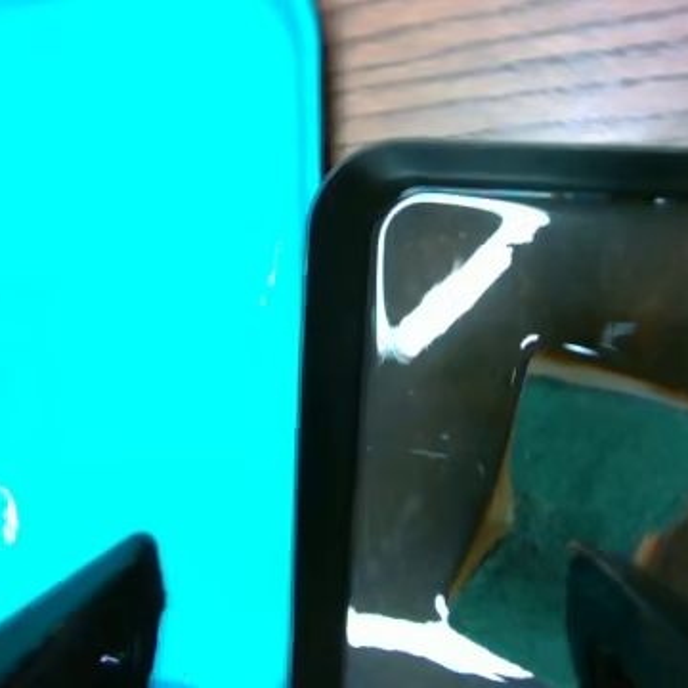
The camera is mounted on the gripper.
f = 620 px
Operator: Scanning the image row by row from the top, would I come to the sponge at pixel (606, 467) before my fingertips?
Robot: Yes.
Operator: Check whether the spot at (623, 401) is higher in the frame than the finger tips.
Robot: Yes.
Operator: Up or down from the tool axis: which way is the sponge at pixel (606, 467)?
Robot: The gripper should go down.
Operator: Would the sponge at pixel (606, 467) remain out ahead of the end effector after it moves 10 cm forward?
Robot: No.
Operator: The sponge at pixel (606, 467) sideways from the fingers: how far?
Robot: 2.6 in to the right, roughly.
